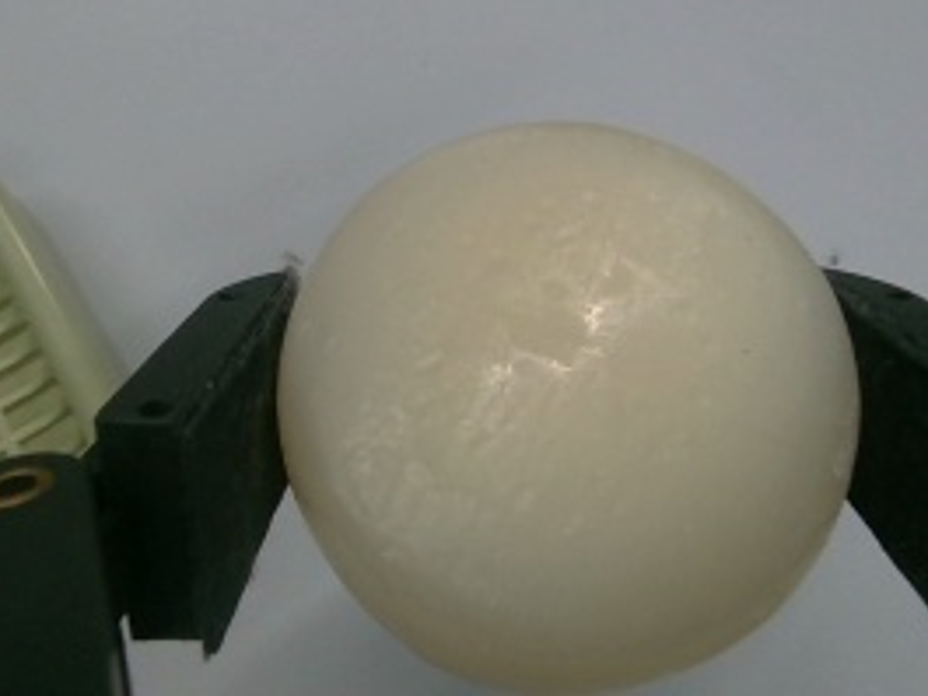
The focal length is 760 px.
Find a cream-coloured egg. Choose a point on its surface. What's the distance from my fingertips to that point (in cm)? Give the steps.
Where the fingertips would meet: pixel (537, 327), depth ≈ 11.4 cm
Cream-coloured egg: pixel (572, 396), depth ≈ 7.2 cm
Forward = object depth − fingertip depth = 7.2 − 11.4 = -4.2 cm
Right of the fingertips ≈ 0.0 cm
Down from the fingertips ≈ 0.4 cm
Total distance = √(forward² + right² + down²) = √((-4.2)² + 0.0² + 0.4²) = 4.2 cm
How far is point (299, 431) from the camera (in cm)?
7.8
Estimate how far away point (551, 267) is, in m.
0.077
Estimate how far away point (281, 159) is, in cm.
23.3
